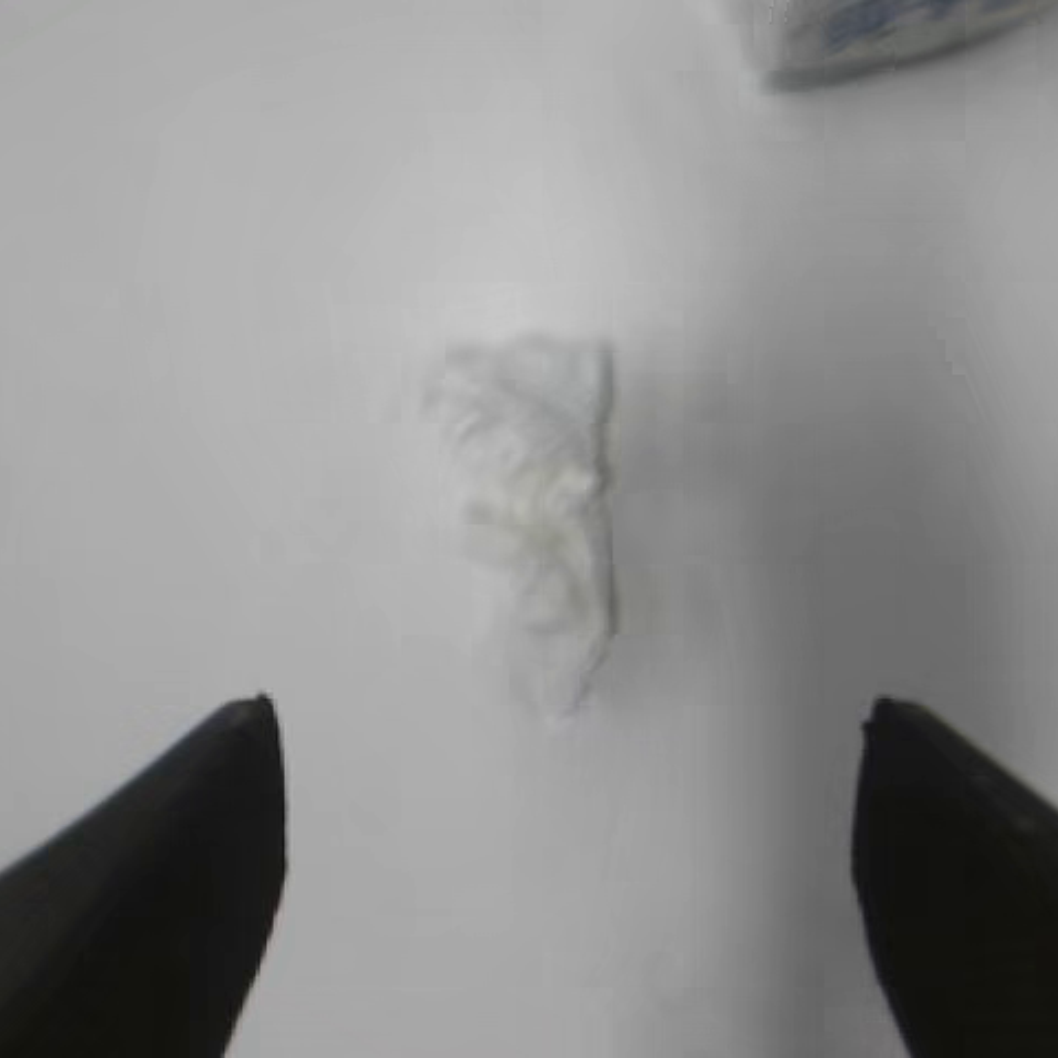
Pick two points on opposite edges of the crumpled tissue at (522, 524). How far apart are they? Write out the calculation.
True span ≈ 3.8 cm
Edge pixels: (458, 525), (612, 524)
Span in the image = √((612 − 458)² + (525 − 524)²) = 154 px
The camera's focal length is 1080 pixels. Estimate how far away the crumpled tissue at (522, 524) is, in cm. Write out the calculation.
Depth = focal length × true span / span in the image = 1080 × 3.8 / 154 = 26.6 cm
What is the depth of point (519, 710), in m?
0.291
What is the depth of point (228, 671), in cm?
30.0
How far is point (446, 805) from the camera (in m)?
0.300
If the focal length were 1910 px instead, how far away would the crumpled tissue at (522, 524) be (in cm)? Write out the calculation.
Depth = focal length × true span / span in the image = 1910 × 3.8 / 154 = 47.1 cm
